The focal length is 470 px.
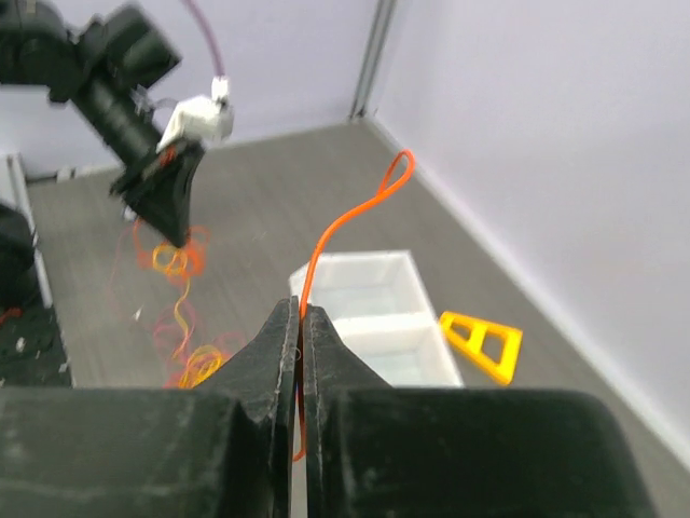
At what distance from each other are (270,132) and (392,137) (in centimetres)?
27.5

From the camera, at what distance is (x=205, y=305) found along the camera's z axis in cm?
67.5

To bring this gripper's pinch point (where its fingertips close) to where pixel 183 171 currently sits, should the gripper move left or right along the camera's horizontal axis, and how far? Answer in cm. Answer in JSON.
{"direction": "left", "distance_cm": 15.6}

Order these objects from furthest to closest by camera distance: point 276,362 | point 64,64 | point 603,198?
point 603,198, point 64,64, point 276,362

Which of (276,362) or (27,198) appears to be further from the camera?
(27,198)

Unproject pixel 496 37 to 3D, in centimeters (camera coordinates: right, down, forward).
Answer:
(24.6, -36.2, 77.9)

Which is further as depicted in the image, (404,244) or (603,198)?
(404,244)

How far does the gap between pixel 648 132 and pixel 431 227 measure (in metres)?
0.360

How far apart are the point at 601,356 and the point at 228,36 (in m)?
0.834

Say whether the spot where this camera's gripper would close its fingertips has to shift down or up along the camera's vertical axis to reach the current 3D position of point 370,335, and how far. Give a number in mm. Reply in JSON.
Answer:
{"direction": "down", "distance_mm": 84}

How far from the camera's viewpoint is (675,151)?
0.616 m

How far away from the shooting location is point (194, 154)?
0.483 meters

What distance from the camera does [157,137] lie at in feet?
1.534

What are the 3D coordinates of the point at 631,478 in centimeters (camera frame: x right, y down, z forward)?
(1.9, 1.5, 3.3)

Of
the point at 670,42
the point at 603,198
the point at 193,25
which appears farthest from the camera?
the point at 193,25

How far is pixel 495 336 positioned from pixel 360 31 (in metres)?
0.669

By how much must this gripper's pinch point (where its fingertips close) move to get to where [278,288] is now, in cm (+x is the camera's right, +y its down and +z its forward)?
(-9.0, 2.9, 57.5)

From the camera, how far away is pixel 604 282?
74.2 cm

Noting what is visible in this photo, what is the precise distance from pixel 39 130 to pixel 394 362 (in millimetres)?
715

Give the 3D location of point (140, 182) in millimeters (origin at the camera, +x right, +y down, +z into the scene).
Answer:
(-216, -80, 476)

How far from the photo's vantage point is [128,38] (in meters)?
0.427

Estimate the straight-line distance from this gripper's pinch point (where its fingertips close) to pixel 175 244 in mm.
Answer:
434

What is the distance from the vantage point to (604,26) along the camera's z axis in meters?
0.644

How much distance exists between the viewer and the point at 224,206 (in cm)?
81.1

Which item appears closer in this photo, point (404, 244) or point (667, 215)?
point (667, 215)

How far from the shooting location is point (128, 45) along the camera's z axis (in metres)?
0.429

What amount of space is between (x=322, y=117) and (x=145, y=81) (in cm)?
68.3
